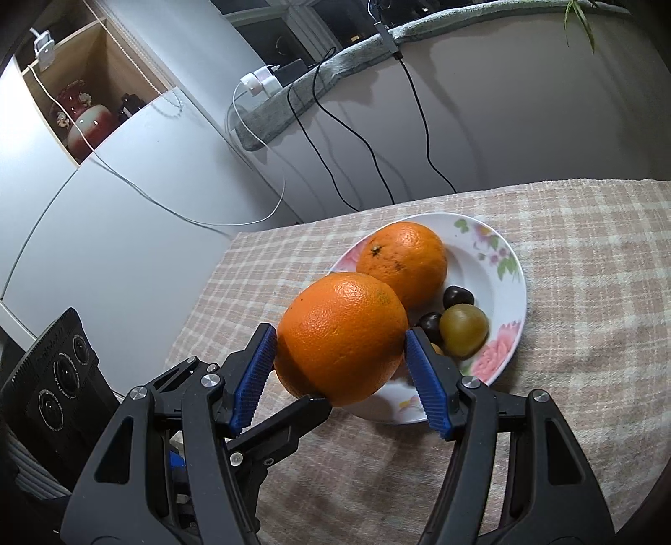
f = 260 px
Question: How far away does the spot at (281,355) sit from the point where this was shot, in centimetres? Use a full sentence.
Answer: In this image, the depth of the spot at (281,355) is roughly 11.0 centimetres.

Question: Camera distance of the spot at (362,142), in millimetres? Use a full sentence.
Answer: Along the camera's viewing axis, the spot at (362,142) is 449 millimetres out.

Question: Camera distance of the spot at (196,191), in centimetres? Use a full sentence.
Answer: The spot at (196,191) is at a depth of 49.7 centimetres.

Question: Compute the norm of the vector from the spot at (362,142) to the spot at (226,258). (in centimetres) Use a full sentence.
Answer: The spot at (226,258) lies at a distance from the spot at (362,142) of about 36.1 centimetres.

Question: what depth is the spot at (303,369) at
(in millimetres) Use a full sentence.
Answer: The spot at (303,369) is at a depth of 103 millimetres.

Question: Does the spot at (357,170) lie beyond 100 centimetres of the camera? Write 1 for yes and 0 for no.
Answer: 0

